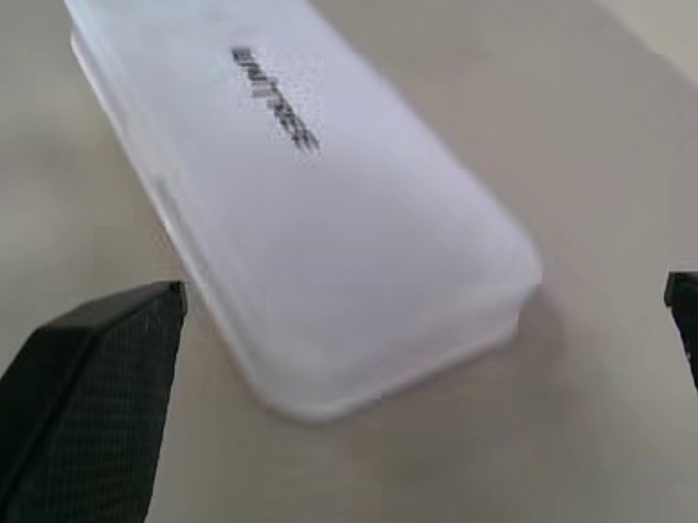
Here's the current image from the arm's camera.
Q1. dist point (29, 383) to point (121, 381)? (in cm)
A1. Roughly 1.2 centimeters.

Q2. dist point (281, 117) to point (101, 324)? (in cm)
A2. Roughly 15.2 centimeters.

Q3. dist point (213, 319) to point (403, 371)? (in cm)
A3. Roughly 5.5 centimeters.

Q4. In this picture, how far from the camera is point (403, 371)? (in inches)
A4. Roughly 7.4 inches.

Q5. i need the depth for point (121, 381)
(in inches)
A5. Roughly 3.1 inches.

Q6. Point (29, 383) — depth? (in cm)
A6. Roughly 6.8 centimeters.

